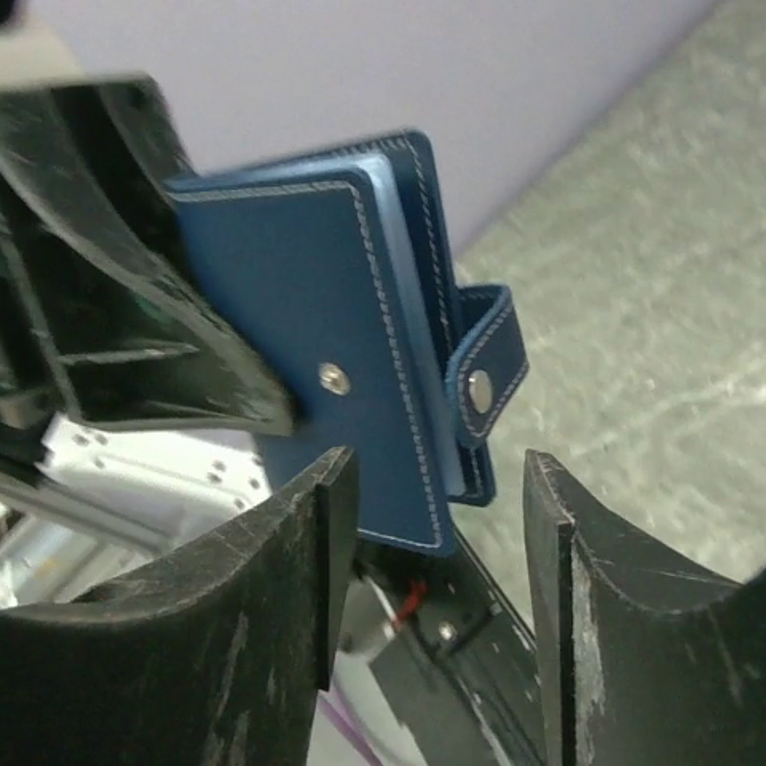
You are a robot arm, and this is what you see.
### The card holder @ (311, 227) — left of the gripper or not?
Yes.

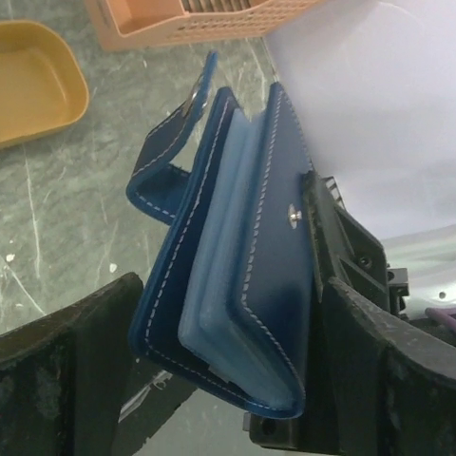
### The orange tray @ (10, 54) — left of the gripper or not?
Yes.

